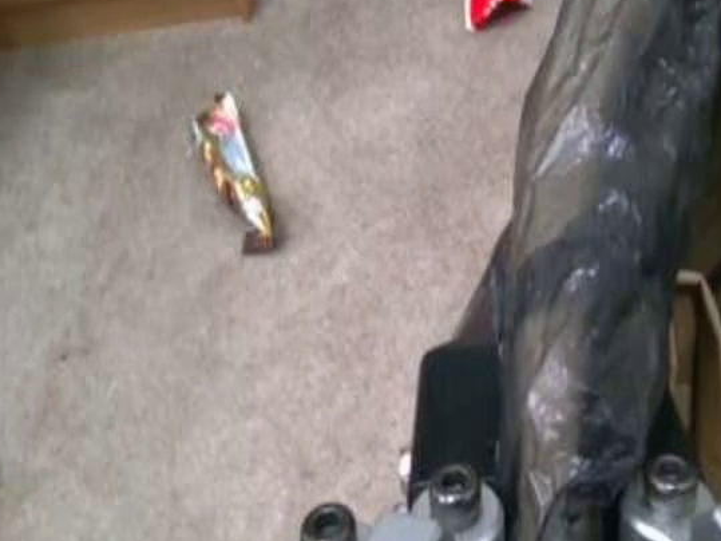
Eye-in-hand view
Q1. the point at x=340, y=480 or the point at x=2, y=414 nearer to camera
A1. The point at x=340, y=480.

Q2. I'm trying to tell which is farther from the camera, the point at x=213, y=330 or the point at x=380, y=76.
A2. The point at x=380, y=76.

Q3. How far off is the point at x=218, y=170 from whoever took this picture?
A3. 78.1 cm.

Q4. I'm wondering how far the point at x=39, y=410 is from the point at x=340, y=480.
A4. 30.9 cm.

